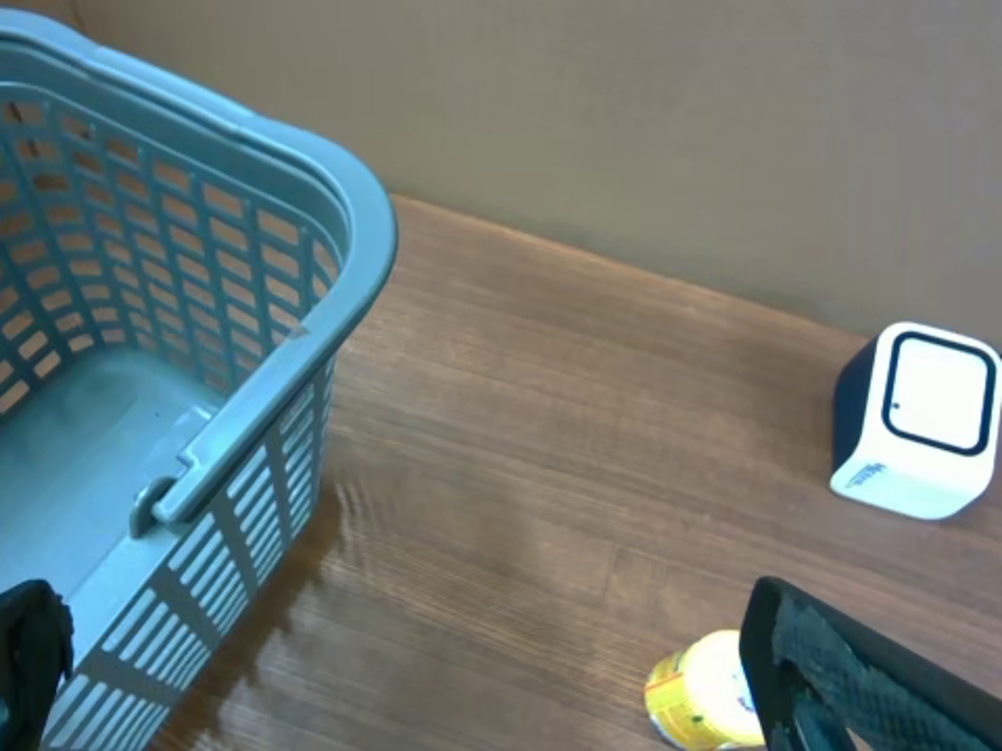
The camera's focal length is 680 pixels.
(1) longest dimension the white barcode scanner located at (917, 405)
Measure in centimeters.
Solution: approximately 14.3 cm
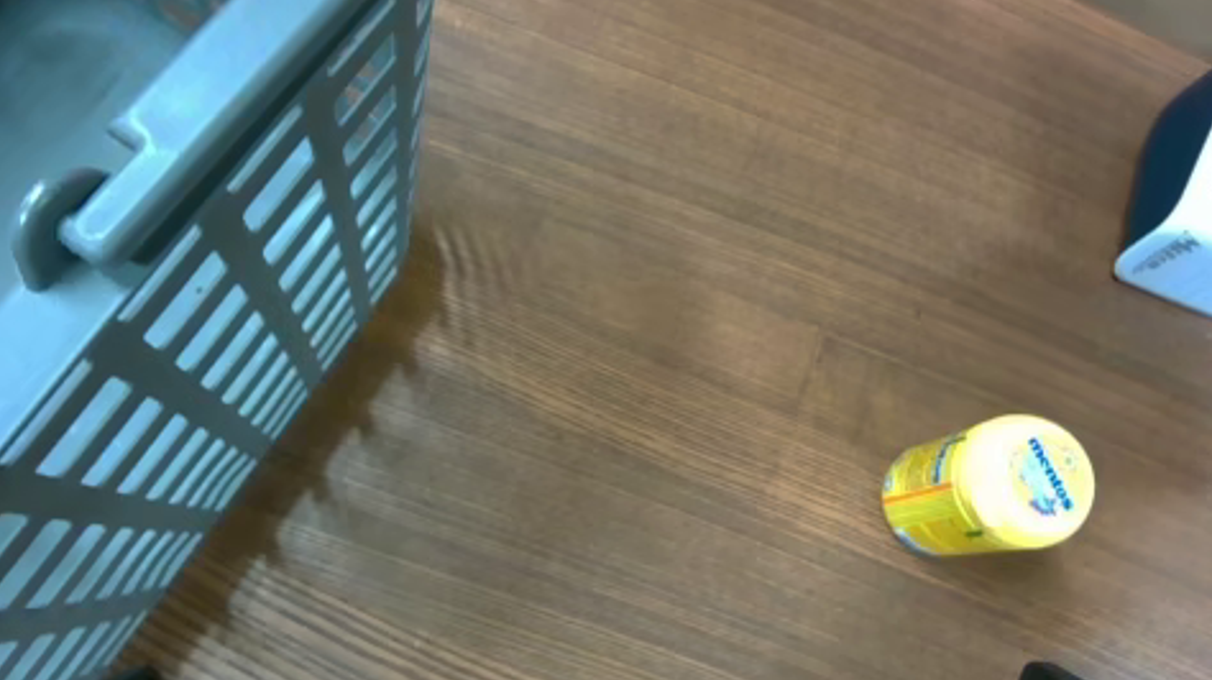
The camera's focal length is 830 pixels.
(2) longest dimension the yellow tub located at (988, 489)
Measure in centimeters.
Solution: approximately 9.8 cm
